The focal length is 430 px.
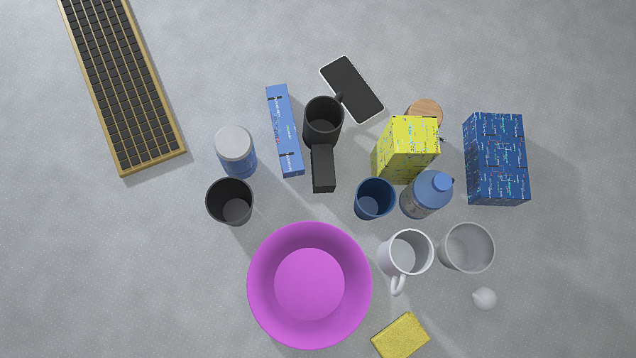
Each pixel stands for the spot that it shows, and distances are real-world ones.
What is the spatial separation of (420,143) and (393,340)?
342mm

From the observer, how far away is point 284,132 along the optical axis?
32.58 inches

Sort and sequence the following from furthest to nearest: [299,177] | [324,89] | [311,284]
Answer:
[324,89], [299,177], [311,284]

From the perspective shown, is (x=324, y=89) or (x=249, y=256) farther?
(x=324, y=89)

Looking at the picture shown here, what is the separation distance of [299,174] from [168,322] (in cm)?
35.3

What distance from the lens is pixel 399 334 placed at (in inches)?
29.38

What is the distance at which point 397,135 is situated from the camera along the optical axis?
26.41 inches

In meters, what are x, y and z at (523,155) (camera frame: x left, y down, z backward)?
(-0.388, -0.044, -0.818)

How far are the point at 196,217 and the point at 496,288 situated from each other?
0.58m

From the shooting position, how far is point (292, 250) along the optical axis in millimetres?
799

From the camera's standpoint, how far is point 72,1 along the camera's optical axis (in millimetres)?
895

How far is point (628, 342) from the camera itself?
31.43 inches

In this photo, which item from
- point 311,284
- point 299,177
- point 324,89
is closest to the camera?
point 311,284

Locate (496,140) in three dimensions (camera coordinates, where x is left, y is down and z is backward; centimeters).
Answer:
(-33.9, -7.3, -82.3)

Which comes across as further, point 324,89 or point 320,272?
point 324,89

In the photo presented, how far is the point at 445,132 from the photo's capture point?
2.915 feet

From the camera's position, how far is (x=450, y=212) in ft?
2.77

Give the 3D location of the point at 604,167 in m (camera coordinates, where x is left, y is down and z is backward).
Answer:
(-0.589, -0.024, -0.890)

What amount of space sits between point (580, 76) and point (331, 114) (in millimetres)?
566

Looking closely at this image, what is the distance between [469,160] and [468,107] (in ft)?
0.42

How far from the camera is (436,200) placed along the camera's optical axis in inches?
28.38

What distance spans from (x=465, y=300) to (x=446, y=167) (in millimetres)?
258
